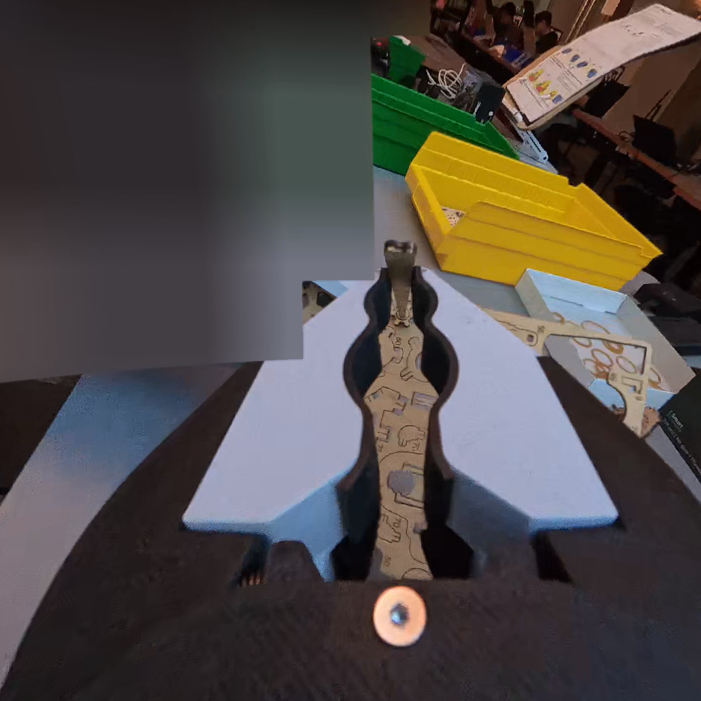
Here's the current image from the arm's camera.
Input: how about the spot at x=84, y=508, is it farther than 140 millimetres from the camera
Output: Yes.
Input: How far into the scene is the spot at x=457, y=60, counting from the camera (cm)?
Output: 182.7 centimetres.
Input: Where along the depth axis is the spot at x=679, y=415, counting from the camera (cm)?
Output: 40.0 centimetres.
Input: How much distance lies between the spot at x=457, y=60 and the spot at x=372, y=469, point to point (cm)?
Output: 226.1 centimetres.
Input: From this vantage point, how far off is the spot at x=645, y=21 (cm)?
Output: 97.1 centimetres.
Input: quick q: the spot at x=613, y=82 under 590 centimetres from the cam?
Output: Yes.
